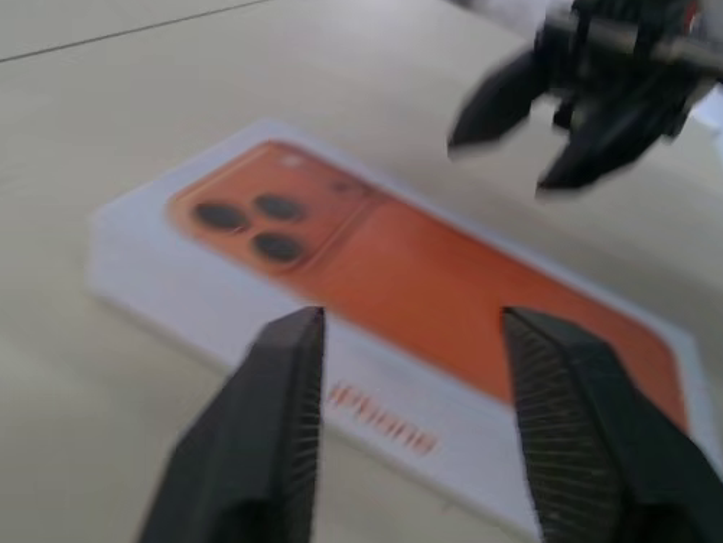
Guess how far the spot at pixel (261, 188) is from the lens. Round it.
About 0.19 metres.

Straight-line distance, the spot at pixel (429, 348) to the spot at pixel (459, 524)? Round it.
About 0.05 metres.

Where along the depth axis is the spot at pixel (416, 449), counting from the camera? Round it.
About 0.15 metres.

